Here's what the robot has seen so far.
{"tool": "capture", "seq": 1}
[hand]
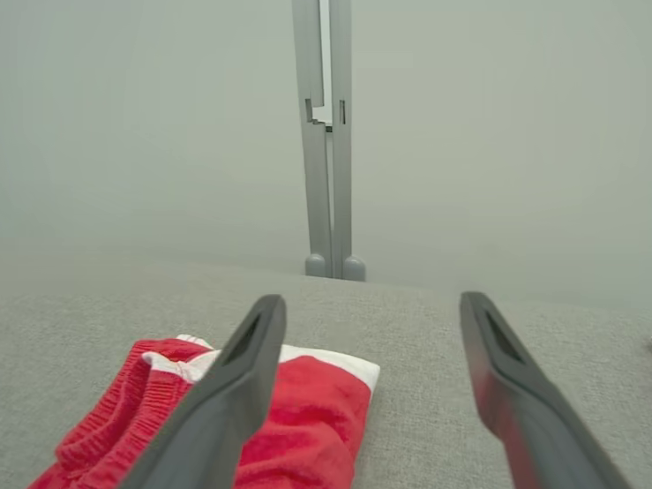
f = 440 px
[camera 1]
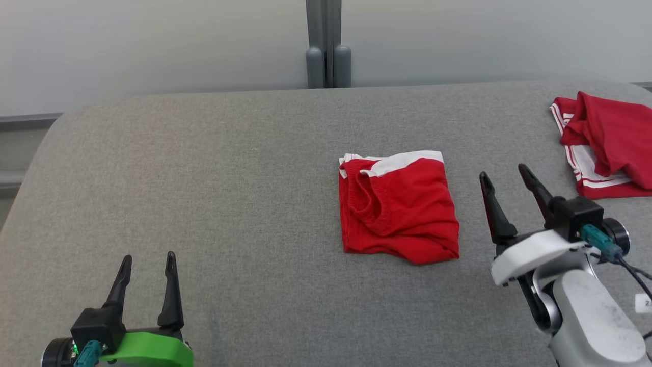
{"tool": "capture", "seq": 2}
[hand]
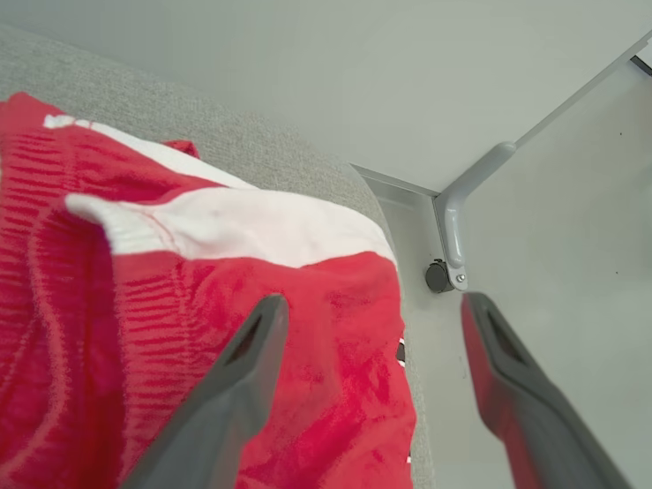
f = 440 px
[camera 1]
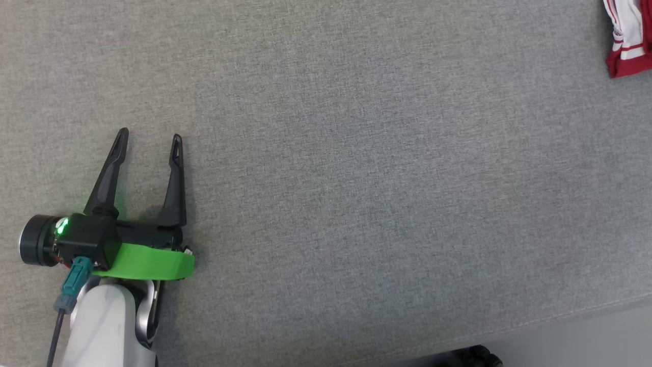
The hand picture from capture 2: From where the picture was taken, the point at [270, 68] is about 24 inches away.
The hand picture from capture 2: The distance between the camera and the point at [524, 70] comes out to 26 inches.
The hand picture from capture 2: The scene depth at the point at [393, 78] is 26 inches.
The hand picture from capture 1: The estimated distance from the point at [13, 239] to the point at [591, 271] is 45 inches.
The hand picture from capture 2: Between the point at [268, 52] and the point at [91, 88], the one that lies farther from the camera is the point at [268, 52].
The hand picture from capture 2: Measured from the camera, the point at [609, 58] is 25 inches away.
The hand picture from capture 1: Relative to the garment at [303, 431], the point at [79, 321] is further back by 7 inches.
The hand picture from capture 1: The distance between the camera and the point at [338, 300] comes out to 16 inches.
